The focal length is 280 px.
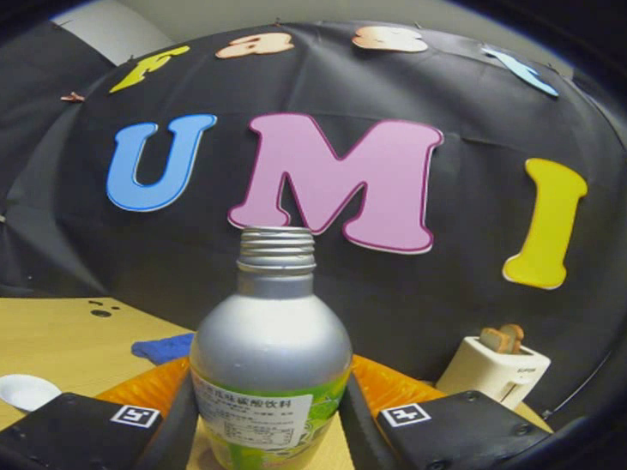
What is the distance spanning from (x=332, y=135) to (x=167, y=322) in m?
0.628

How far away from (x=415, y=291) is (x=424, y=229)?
13.1cm

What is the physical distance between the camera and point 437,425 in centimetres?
6.5

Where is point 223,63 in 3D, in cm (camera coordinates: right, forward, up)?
(-21.2, 56.8, 52.8)

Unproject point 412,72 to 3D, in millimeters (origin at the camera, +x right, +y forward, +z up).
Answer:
(250, 501, 429)

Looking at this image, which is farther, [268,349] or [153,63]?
[153,63]

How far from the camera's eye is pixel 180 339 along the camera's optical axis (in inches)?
19.21

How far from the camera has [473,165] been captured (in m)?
0.471

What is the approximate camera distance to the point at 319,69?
0.533m

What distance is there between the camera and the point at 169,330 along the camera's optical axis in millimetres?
540

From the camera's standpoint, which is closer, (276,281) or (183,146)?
(276,281)

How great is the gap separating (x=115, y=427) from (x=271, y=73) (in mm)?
718

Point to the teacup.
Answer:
[26,391]

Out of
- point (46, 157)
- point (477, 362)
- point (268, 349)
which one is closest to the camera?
point (268, 349)

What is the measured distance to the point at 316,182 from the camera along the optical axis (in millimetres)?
516

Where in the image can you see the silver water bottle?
(272, 358)

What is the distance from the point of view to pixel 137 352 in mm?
384

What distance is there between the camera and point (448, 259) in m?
0.476

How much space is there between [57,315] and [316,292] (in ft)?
2.002
